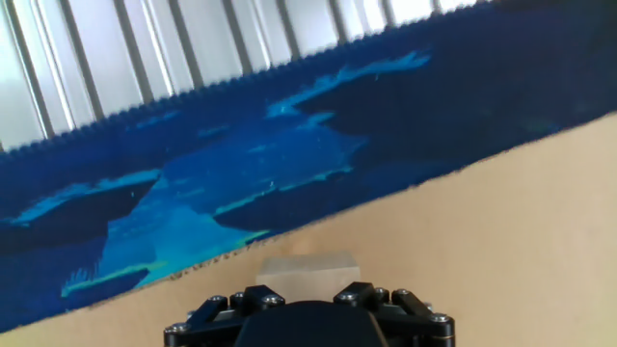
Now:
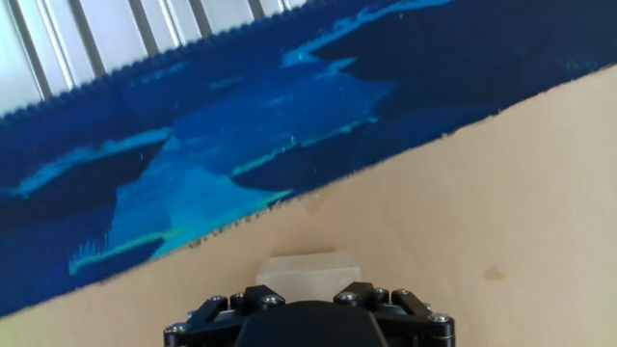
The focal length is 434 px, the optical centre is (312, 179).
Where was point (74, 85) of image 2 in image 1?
[75, 126]
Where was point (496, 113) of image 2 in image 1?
[459, 169]
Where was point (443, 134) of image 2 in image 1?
[410, 186]
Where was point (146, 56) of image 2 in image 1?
[141, 103]
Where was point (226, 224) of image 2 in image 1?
[206, 259]
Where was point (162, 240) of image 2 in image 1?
[147, 271]
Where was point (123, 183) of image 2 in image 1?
[115, 218]
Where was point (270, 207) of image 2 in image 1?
[248, 246]
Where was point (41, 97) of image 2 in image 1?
[44, 136]
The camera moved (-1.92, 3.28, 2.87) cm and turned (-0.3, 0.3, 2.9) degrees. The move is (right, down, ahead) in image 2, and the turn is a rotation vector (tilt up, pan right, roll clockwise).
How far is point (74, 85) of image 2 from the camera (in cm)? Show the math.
Match in image 1: (75, 126)
Lens distortion: small
Corrected for the turn = (75, 126) rotated by (0.3, -0.3, -2.9) degrees = (69, 136)
Disparity in y = 136 - 85 = 51 px
Pixels from centre = 136 - 179 = -43 px
Depth = (focal length * move down - pixels from centre * move ahead) / disparity = (434 * 3.28 - (-43) * 2.87) / 51 = (1423.52 - (-123.41)) / 51 = 1546.93 / 51 = 30.3 cm
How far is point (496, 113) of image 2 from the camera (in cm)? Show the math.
Match in image 1: (459, 169)
Lens distortion: small
Corrected for the turn = (459, 169) rotated by (0.3, -0.3, -2.9) degrees = (456, 159)
Disparity in y = 159 - 113 = 46 px
Pixels from centre = 159 - 179 = -20 px
Depth = (focal length * move down - pixels from centre * move ahead) / disparity = (434 * 3.28 - (-20) * 2.87) / 46 = (1423.52 - (-57.4)) / 46 = 1480.92 / 46 = 32.2 cm
